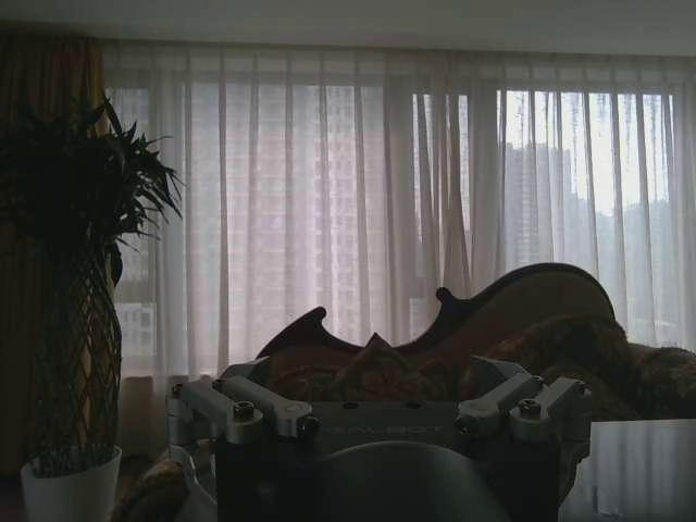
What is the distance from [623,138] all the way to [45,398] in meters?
3.257

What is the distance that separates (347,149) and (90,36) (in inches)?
58.23

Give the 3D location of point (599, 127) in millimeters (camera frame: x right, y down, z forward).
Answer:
(1546, -841, 2608)

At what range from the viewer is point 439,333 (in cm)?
189.2

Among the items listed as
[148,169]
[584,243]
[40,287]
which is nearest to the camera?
[148,169]

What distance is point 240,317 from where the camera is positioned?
240.8 cm

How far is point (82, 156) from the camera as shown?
4.936 feet

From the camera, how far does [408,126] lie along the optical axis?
2.517 meters

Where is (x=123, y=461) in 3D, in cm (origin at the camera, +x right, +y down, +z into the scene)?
(-121.6, 106.6, 227.9)

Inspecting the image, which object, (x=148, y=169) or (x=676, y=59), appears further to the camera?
(x=676, y=59)

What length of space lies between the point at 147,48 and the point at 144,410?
6.658 feet

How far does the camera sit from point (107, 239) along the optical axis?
5.564ft

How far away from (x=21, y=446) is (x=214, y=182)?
1.659m

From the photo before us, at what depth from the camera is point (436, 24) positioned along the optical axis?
2.126m

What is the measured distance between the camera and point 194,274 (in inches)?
94.39

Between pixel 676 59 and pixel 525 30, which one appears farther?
pixel 676 59

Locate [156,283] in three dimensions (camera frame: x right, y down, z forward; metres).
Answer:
(-1.083, 0.107, 2.391)

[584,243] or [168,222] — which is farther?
[584,243]

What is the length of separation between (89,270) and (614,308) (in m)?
2.779

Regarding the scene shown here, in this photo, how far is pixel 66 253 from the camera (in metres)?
1.617

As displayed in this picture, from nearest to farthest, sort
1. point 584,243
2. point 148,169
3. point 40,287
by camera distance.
1. point 148,169
2. point 40,287
3. point 584,243

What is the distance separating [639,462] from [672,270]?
268.5 centimetres

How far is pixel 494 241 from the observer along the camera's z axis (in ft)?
8.389
